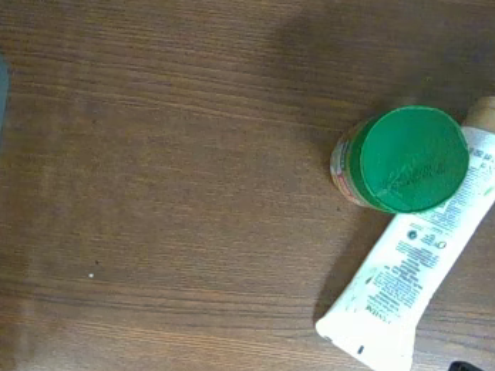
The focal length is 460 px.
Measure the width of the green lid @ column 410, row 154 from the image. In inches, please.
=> I'd put it at 2.7 inches.
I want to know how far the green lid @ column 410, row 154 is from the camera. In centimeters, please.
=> Roughly 27.6 centimeters.
